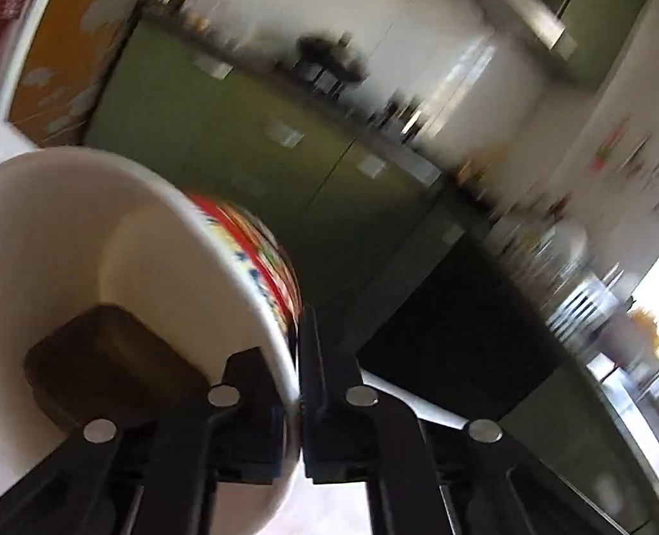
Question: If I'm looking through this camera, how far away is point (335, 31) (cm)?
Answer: 153.2 centimetres

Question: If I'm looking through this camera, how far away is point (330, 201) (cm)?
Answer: 140.6 centimetres

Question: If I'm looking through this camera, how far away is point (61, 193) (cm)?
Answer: 10.4 centimetres

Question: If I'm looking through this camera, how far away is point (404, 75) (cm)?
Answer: 166.1 centimetres

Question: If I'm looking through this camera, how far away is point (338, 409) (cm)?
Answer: 7.9 centimetres

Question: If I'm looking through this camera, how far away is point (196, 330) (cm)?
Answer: 15.3 centimetres

